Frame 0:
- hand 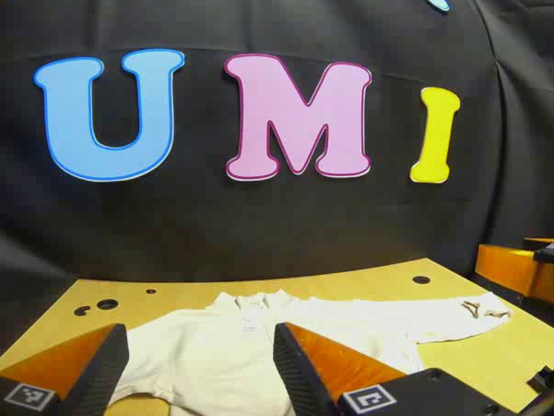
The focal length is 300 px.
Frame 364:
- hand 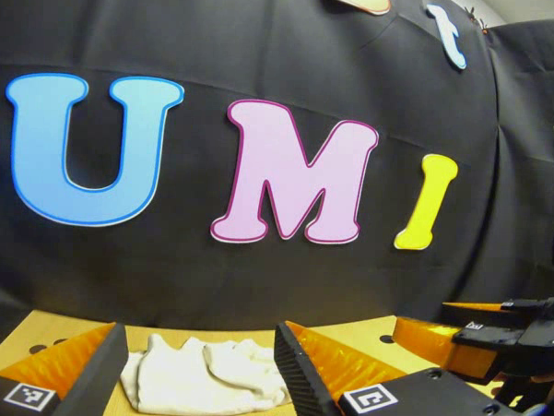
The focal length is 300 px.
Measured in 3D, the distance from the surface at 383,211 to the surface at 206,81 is 52.0 cm.
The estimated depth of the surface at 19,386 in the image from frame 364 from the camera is 4.7 cm.
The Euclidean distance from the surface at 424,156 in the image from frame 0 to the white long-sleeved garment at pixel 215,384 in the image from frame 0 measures 76.5 cm.
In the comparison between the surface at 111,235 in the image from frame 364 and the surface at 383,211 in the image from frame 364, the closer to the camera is the surface at 111,235 in the image from frame 364.
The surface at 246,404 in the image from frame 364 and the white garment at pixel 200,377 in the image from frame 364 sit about 11.9 cm from each other.
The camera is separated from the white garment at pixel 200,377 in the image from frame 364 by 49.6 cm.
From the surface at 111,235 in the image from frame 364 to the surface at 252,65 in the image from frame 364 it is 47.6 cm.
